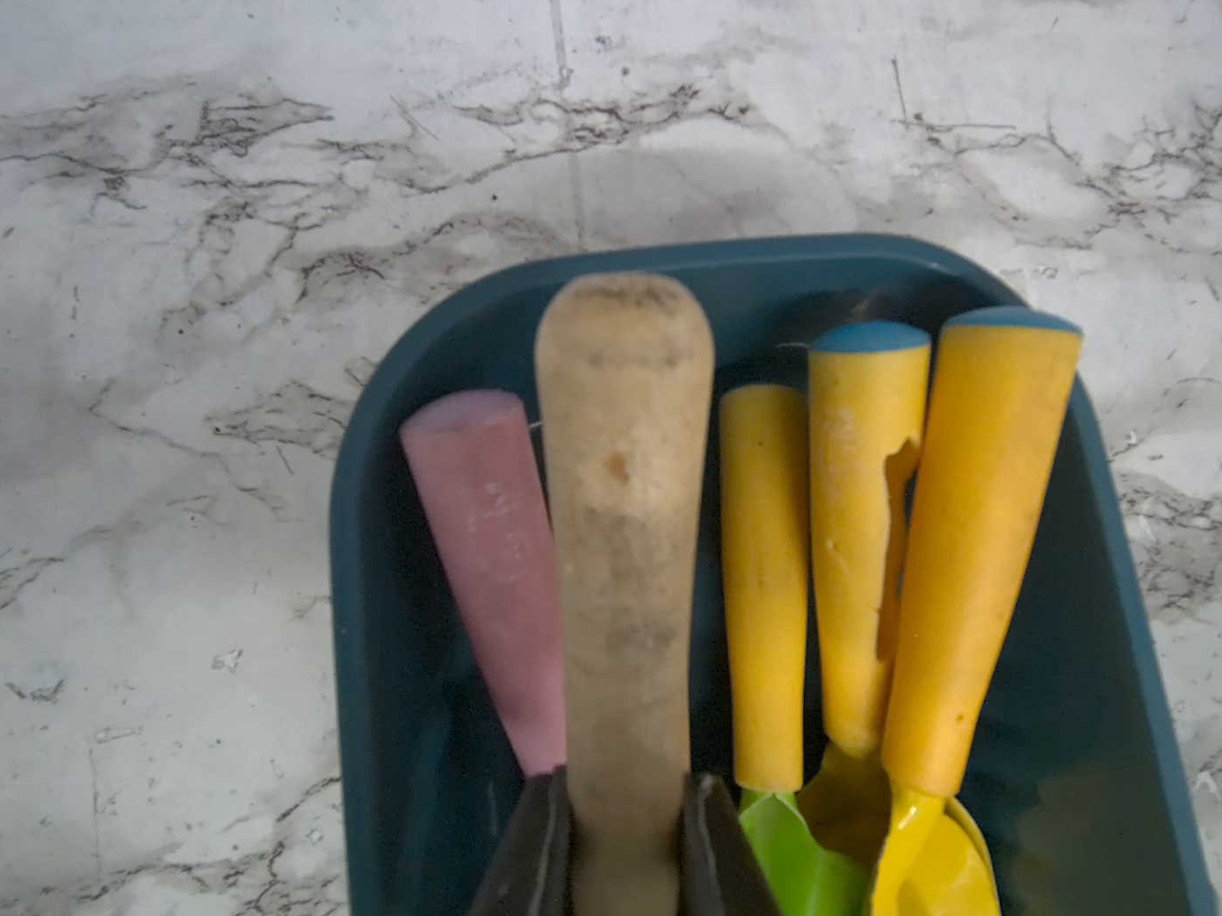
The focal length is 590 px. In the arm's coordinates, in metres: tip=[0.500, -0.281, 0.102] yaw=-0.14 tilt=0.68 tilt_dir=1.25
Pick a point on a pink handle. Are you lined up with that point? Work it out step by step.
Pink handle: at (502, 573)
Where the gripper would land, going straight down: (617, 806)
Gap right in the picture ≈ -0.020 m
Gap up in the picture ≈ 0.036 m
Picture right, in the arm's axes = (cos(yaw), sin(yaw)) = (cos(-0.14), sin(-0.14)) = (0.990, -0.140)
Picture up, in the arm's axes = (-sin(yaw), cos(yaw)) = (0.140, 0.990)
Move = gap right * picture right + gap up * picture up = -0.020 * (0.990, -0.140) + 0.036 * (0.140, 0.990) = (-0.015, 0.038) m
New position = tip + move = (0.500, -0.281) + (-0.015, 0.038) = (0.485, -0.243) m
Distance to move = sqrt((-0.015)^2 + 0.038^2) = 0.041 m
Lined up (within 0.02 m)? 0.041 >= 0.02, so no
